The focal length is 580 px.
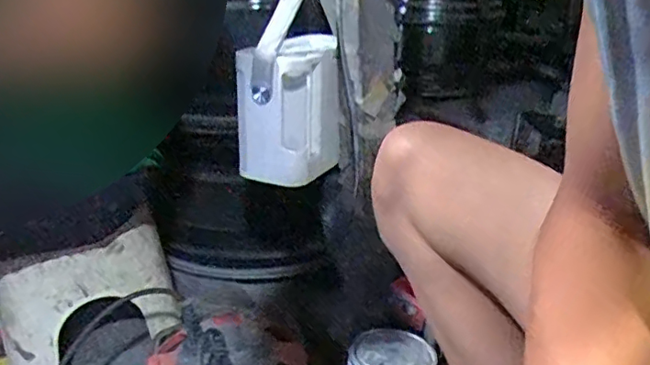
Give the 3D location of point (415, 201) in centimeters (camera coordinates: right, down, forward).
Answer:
(8.2, 1.7, 52.2)

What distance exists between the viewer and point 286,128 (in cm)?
69.5

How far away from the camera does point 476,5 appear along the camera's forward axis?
742 mm

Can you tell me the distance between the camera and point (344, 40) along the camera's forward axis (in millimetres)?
694

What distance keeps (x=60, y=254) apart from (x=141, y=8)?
1.064ft

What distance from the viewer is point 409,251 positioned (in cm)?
55.1

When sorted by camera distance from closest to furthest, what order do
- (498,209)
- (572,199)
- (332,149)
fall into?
1. (572,199)
2. (498,209)
3. (332,149)

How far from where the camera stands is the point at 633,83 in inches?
10.96

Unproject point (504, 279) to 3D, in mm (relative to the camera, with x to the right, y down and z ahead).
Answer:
(154, 83, 497)

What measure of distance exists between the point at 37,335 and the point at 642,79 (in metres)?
0.736

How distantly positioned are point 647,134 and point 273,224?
0.757 m

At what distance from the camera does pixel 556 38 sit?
0.806m

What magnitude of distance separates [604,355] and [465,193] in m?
0.216

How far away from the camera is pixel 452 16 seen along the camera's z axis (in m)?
0.730

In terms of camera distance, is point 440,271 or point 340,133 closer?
point 440,271

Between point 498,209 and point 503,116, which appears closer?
point 498,209

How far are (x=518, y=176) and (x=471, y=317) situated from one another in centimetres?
13.1

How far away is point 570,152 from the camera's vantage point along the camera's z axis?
361mm

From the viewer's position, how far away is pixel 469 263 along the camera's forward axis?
512mm

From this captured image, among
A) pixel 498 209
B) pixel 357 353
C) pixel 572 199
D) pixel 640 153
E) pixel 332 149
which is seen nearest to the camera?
pixel 640 153

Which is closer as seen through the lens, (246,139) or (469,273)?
(469,273)

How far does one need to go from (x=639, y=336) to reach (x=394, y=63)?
1.567 feet

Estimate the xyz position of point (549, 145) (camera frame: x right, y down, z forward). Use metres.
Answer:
(0.318, -0.053, 0.819)
